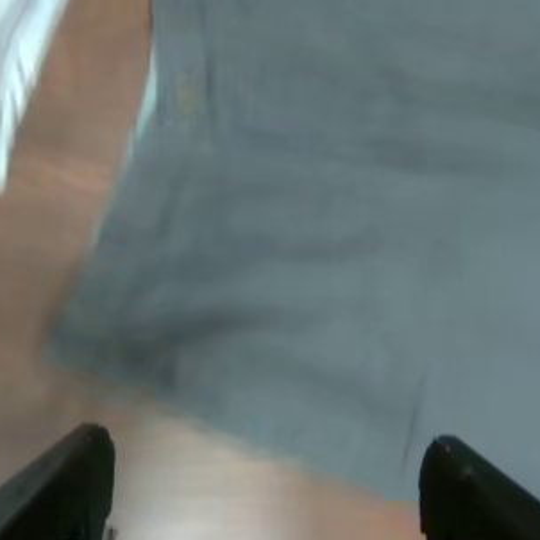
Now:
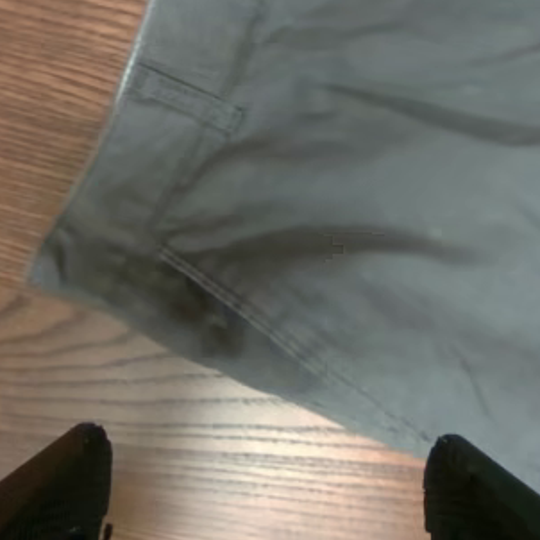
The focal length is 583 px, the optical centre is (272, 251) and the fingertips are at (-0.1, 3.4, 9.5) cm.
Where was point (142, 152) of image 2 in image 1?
[107, 277]
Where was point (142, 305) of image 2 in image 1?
[116, 361]
